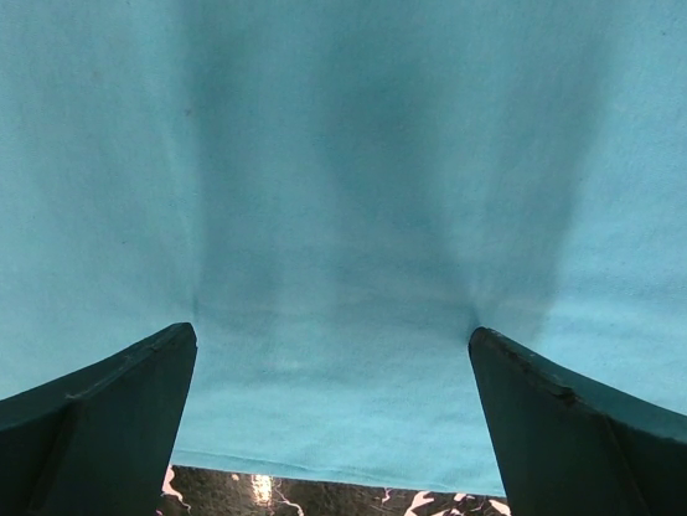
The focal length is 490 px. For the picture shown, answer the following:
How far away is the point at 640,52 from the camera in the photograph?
4.56 inches

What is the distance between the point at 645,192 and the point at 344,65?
8.7cm

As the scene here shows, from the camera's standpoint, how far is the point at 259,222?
142 mm

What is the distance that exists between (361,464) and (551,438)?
10.6 centimetres

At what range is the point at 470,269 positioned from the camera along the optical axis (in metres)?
0.144

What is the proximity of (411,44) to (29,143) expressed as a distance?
109mm

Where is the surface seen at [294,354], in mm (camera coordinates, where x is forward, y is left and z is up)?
(163, 17, -33)

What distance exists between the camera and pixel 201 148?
134mm

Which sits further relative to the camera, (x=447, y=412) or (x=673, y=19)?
(x=447, y=412)

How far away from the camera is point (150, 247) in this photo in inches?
5.86

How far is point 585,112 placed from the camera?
12.2 centimetres

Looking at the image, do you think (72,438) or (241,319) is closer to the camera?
(72,438)

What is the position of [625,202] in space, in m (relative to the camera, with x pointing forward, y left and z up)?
(0.132, -0.077, 0.015)

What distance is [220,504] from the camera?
0.670 ft

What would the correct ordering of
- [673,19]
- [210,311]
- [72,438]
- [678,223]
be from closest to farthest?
[72,438] < [673,19] < [678,223] < [210,311]

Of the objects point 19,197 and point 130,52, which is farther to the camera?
point 19,197

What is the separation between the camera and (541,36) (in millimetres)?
116

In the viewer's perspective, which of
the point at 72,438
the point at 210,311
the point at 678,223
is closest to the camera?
the point at 72,438

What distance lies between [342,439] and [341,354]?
0.041 metres

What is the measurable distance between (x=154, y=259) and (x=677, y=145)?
150 mm

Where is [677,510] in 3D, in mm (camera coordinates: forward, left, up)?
(61, -43, -33)

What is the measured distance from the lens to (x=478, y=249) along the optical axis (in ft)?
0.463

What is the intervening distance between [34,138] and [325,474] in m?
0.154
